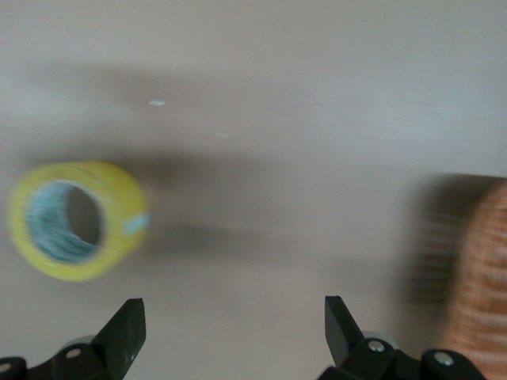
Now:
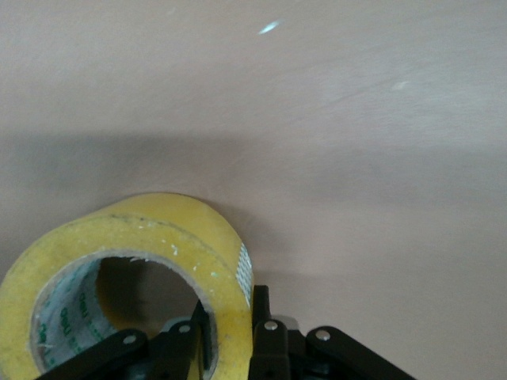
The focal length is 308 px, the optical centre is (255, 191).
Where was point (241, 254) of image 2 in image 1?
[127, 215]
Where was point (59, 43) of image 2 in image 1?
[48, 101]
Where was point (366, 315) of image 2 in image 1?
[203, 260]
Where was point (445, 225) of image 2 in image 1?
[246, 210]
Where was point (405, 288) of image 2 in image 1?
[225, 246]
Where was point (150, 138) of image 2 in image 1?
[90, 151]
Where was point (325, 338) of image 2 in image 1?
on the gripper
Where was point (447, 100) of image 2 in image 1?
[243, 141]
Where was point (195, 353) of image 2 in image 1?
on the gripper
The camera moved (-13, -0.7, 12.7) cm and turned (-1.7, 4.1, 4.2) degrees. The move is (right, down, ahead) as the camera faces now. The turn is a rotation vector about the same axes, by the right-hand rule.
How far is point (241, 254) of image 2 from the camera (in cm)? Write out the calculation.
In image 1: (127, 215)
Lens distortion: small
With the camera's turn undone = (127, 215) rotated by (1.7, -4.1, -4.2) degrees = (103, 217)
Disparity in x = 103 - 241 = -138 px
Pixels from centre = 103 - 255 = -152 px
Depth = (focal length * move right - pixels from centre * move ahead) / disparity = (308 * (-13) - (-152) * 12.7) / (-138) = (-4004 - (-1930.4)) / (-138) = -2073.6 / (-138) = 15.0 cm
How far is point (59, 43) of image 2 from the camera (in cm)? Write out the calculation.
In image 1: (48, 101)
Lens distortion: small
With the camera's turn undone = (48, 101) rotated by (1.7, -4.1, -4.2) degrees = (5, 103)
Disparity in y = 103 - 43 = 60 px
Pixels from centre = 103 - 191 = -88 px
Depth = (focal length * move down - pixels from centre * move ahead) / disparity = (308 * (-0.7) - (-88) * 12.7) / 60 = (-215.6 - (-1117.6)) / 60 = 902 / 60 = 15.0 cm
